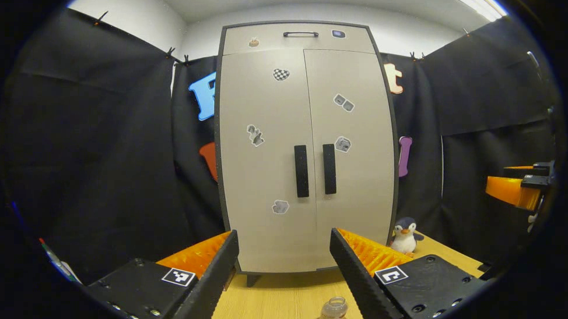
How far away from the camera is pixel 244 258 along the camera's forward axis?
0.496 metres

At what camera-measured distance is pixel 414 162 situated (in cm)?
99.5

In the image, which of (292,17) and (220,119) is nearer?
(220,119)

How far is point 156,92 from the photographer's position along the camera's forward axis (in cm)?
85.2

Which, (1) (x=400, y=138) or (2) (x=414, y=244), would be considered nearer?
(2) (x=414, y=244)

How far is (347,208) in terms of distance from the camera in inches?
18.81

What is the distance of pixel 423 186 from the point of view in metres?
0.988

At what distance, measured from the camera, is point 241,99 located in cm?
46.1

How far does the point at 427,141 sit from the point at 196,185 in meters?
1.528

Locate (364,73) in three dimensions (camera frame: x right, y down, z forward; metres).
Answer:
(0.235, -0.278, 0.448)

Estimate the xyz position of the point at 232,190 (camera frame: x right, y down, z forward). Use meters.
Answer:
(-0.138, 0.094, 0.480)

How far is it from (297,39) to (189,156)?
953 millimetres

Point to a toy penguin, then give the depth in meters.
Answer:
[405, 234], 0.577 meters

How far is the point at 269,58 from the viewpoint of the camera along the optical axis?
45.7cm

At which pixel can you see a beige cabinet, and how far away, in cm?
(305, 147), 46.4 cm

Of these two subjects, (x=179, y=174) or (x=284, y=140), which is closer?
(x=284, y=140)

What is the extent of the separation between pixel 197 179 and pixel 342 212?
0.916 m

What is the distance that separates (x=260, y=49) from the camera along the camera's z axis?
0.469 m

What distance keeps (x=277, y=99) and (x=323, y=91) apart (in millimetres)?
126
